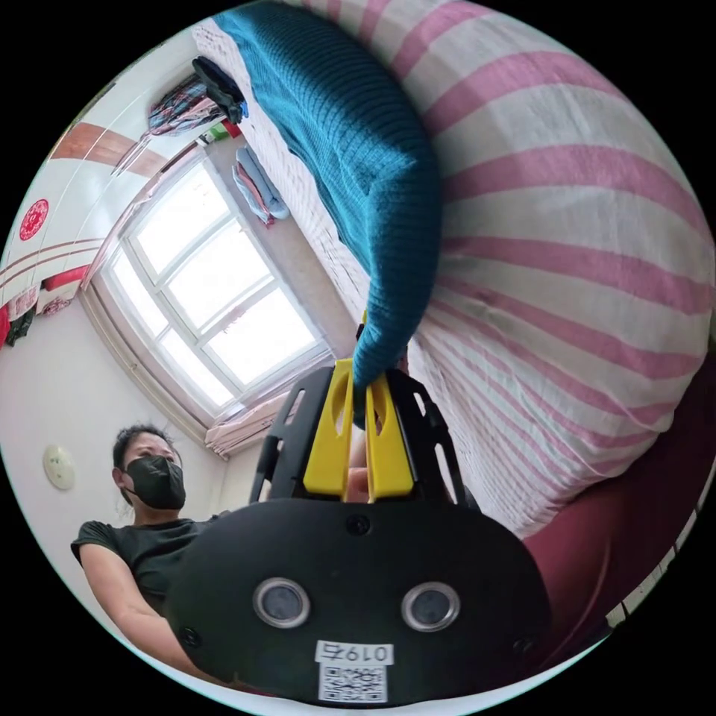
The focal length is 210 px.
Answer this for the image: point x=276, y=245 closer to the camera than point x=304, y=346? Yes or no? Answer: Yes
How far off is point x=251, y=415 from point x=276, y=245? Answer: Close to 2.16m.
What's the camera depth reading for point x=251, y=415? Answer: Point x=251, y=415 sits about 2.57m away.
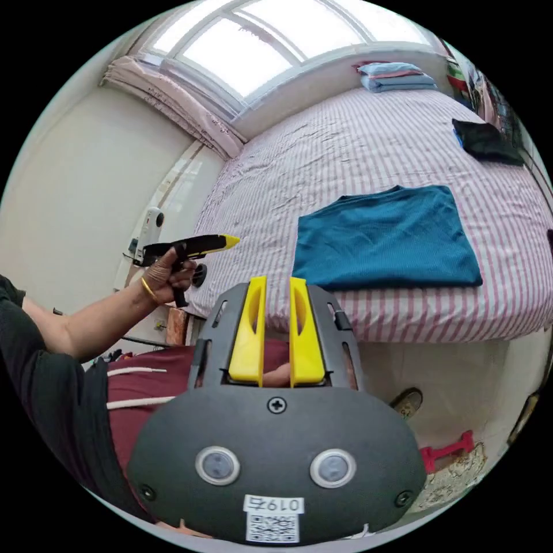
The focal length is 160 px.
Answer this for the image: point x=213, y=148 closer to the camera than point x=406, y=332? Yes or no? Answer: No
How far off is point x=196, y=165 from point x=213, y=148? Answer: Close to 0.45m.
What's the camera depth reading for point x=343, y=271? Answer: Point x=343, y=271 sits about 0.48m away.
